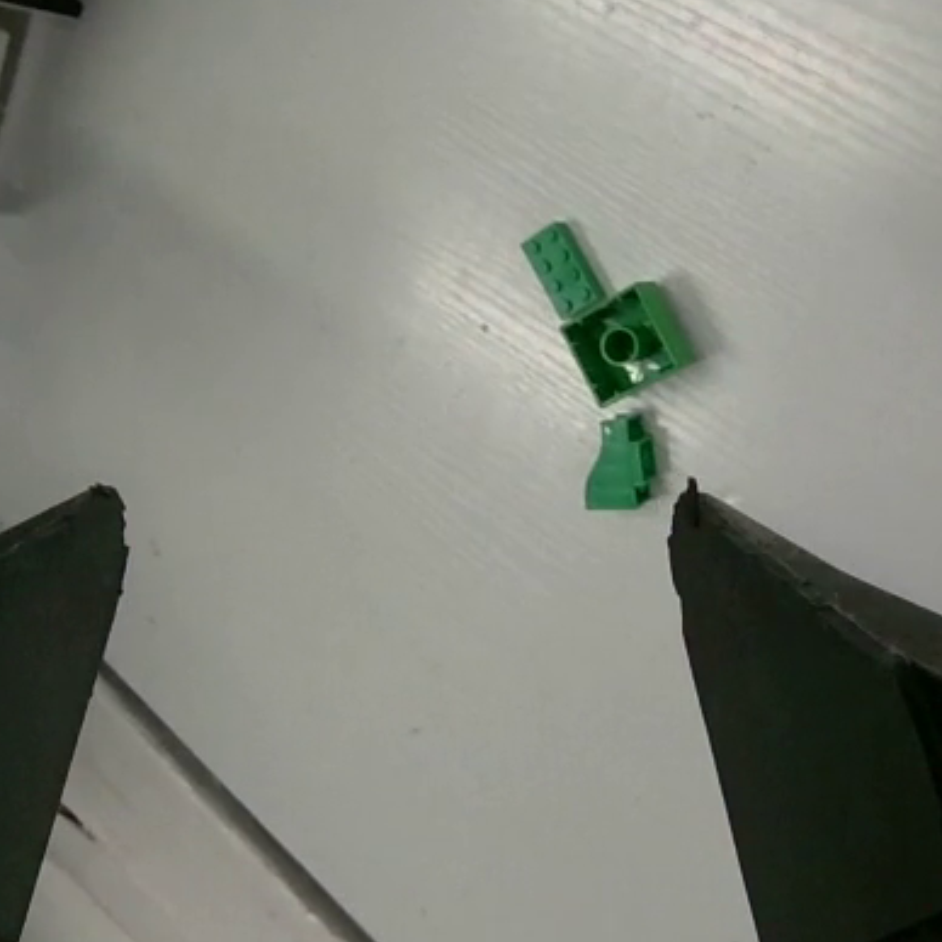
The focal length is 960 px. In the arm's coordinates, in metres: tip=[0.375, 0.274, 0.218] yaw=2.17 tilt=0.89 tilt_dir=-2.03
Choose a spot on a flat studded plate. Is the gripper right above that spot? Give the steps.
Flat studded plate: pixel (559, 268)
Going straight down, the gripper lands at: (733, 380)
Error right in the image: about -0.060 m
Error up in the image: about 0.038 m
Image right, in the arm's axes = (cos(yaw), sin(yaw)) = (cos(2.17), sin(2.17)) = (-0.564, 0.826)
Image up, in the arm's axes = (-sin(yaw), cos(yaw)) = (-0.826, -0.564)
Move = error right * image right + error up * image up = -0.060 * (-0.564, 0.826) + 0.038 * (-0.826, -0.564) = (0.002, -0.071) m
Goal = tip + move = (0.375, 0.274) + (0.002, -0.071) = (0.377, 0.203) m
Length of the move = sqrt(0.002^2 + (-0.071)^2) = 0.071 m
Lined up (within 0.02 m)? 0.071 >= 0.02, so no
